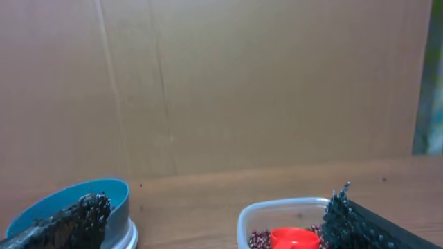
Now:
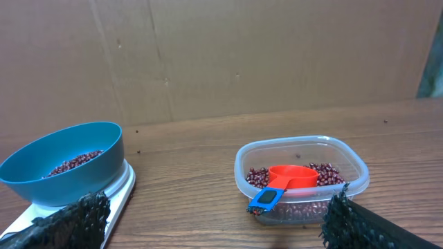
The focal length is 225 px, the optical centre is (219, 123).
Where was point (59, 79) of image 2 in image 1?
[72, 134]
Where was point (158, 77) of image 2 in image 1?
[164, 133]
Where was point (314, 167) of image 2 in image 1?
[316, 229]
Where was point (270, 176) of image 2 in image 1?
[272, 240]
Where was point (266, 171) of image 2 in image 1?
[268, 233]
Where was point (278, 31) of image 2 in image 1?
[276, 94]
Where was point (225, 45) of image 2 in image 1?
[228, 106]
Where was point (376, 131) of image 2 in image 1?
[376, 190]
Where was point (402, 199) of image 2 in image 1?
out of view
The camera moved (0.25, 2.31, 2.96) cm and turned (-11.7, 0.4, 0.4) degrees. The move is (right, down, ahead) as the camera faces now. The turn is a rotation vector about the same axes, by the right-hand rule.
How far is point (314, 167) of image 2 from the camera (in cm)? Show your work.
In image 1: (316, 229)
Lens distortion: small
Corrected for the turn = (316, 229) rotated by (11.7, -0.4, -0.4) degrees = (308, 176)
Shift in y = 176 - 167 = 9 px, too small to triangulate
Estimated depth ~ 34.1 cm
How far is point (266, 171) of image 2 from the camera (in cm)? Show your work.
In image 1: (268, 233)
Lens distortion: small
Corrected for the turn = (268, 233) rotated by (11.7, -0.4, -0.4) degrees = (263, 180)
Shift in y = 180 - 171 = 9 px, too small to triangulate
Estimated depth ~ 33.9 cm
